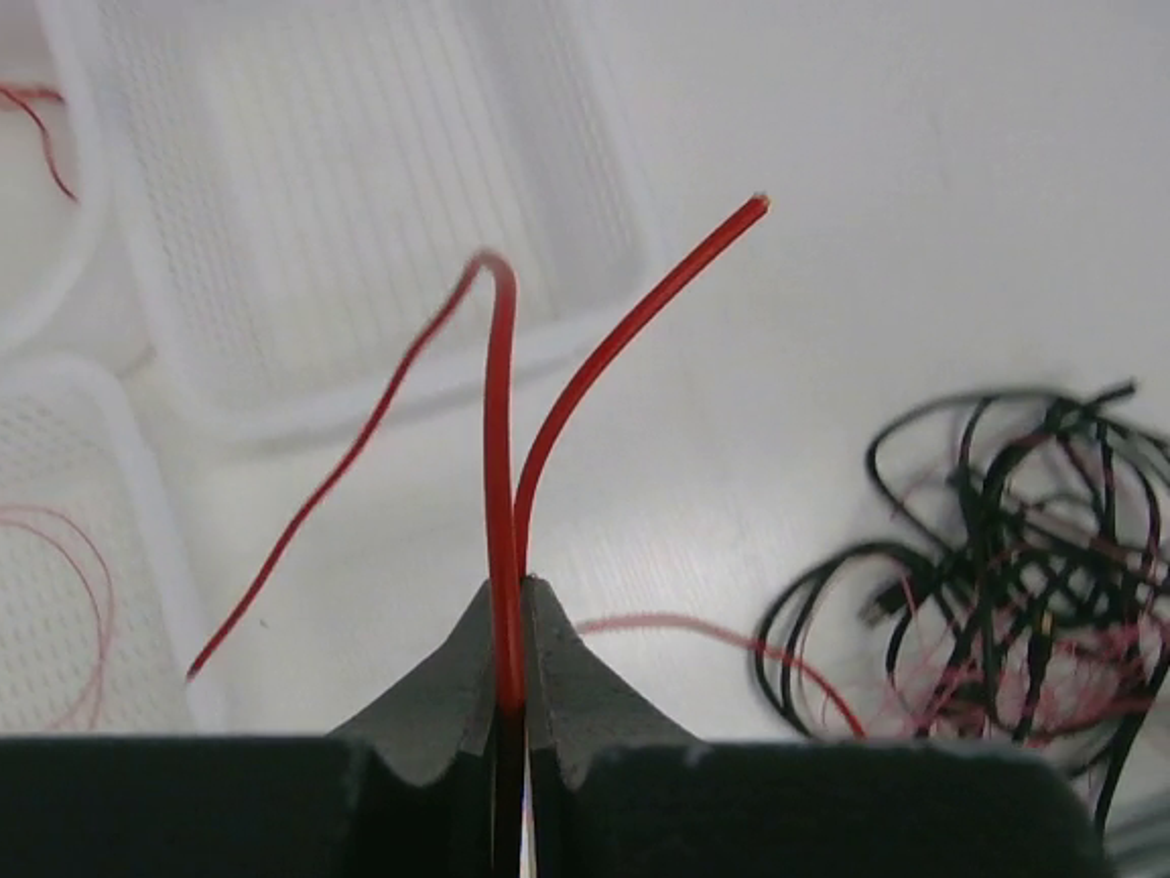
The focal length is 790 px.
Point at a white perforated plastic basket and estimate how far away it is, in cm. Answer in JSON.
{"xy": [319, 153], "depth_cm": 50.9}
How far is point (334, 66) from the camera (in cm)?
51.5
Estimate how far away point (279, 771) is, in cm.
3.2
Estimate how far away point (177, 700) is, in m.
0.482
